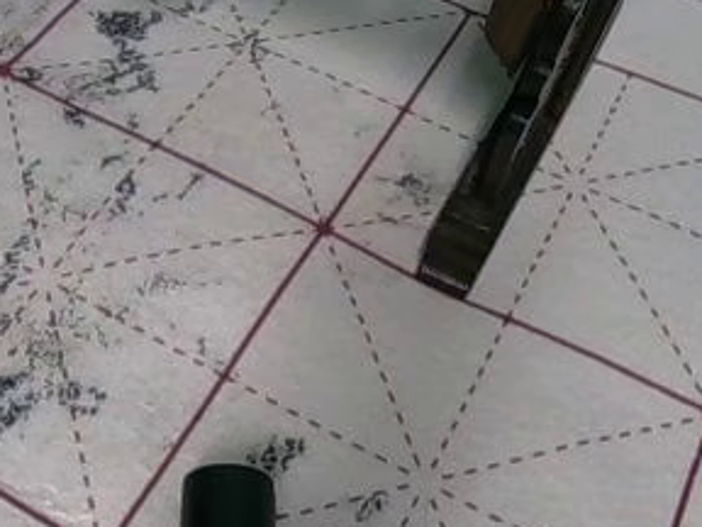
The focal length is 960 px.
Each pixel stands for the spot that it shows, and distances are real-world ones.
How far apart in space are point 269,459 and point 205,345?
32 millimetres

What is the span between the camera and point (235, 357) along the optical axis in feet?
0.71

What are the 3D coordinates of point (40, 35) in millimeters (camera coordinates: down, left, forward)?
(-65, 88, 270)

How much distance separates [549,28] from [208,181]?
0.09 metres

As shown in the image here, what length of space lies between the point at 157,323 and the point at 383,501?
0.07 meters

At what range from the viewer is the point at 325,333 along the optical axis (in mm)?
225

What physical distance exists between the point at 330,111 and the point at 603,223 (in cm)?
7.6

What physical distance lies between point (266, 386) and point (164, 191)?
6.1 centimetres

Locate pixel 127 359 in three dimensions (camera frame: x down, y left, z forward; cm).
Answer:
(2.2, 5.0, 21.1)

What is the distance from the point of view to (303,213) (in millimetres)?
245

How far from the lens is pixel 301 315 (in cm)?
22.6

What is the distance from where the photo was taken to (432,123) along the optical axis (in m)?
0.27

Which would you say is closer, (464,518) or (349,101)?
(464,518)

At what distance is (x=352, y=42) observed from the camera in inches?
11.31

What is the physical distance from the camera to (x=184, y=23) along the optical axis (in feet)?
0.92

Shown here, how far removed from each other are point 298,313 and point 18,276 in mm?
67

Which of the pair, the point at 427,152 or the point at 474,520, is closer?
the point at 474,520

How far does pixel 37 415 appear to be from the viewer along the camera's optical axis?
19.9 centimetres

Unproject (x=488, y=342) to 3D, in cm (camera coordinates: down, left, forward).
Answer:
(1.9, -3.1, 23.1)

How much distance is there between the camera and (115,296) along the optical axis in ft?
0.72

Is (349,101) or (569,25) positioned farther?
(349,101)
